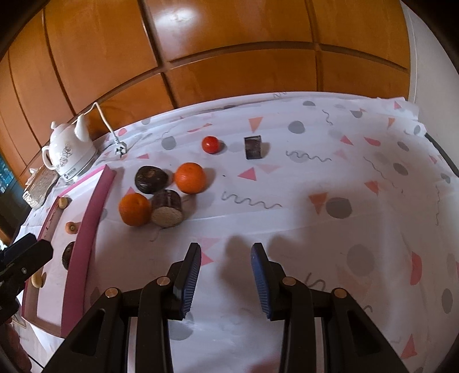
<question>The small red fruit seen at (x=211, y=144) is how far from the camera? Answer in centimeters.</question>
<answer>~26.9 centimeters.</answer>
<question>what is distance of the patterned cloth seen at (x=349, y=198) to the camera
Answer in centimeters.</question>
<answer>~16.5 centimeters.</answer>
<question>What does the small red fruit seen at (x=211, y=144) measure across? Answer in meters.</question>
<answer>~0.029 meters.</answer>
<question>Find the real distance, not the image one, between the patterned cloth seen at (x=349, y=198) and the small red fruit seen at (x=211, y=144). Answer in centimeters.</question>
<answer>~21.2 centimeters.</answer>
